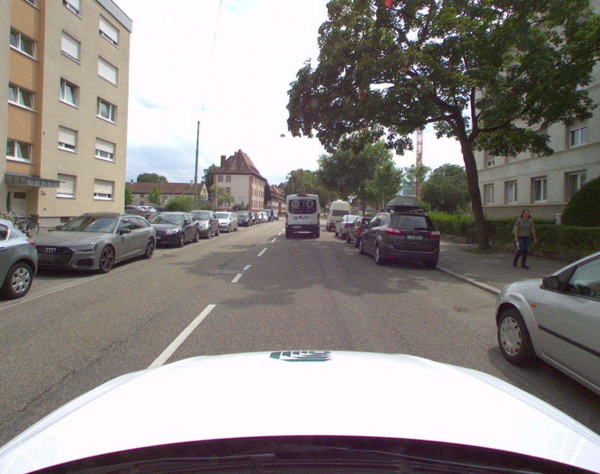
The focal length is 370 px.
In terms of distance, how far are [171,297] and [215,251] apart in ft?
26.4

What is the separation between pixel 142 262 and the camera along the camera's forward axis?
11.5 metres

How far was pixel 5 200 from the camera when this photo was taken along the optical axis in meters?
17.6

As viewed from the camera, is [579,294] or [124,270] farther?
[124,270]

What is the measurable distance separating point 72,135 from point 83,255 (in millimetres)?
17430

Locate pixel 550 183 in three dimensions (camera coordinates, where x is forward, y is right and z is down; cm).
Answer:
(2294, 1542, -330)

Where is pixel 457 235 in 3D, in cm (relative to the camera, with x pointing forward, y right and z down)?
(1979, 828, -12)

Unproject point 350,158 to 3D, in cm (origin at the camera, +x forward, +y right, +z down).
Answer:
(4050, 553, -856)

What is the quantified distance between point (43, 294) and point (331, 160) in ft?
125

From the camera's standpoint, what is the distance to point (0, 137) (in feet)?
56.2

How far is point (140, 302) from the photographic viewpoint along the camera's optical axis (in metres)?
6.49

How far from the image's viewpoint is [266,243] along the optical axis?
18009 millimetres

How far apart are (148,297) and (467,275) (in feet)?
25.2

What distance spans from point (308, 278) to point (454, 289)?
3.14 m

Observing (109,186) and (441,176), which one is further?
(441,176)

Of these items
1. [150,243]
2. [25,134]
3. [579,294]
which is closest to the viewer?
[579,294]

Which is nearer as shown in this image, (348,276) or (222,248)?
(348,276)

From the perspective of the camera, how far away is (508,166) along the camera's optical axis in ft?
90.3

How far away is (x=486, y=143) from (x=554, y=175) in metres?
6.40

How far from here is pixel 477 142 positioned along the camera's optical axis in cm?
1964

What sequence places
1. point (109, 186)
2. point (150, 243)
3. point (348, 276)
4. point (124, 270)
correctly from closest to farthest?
point (348, 276) → point (124, 270) → point (150, 243) → point (109, 186)

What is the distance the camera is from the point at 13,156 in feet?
60.7

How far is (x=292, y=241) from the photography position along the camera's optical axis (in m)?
19.6
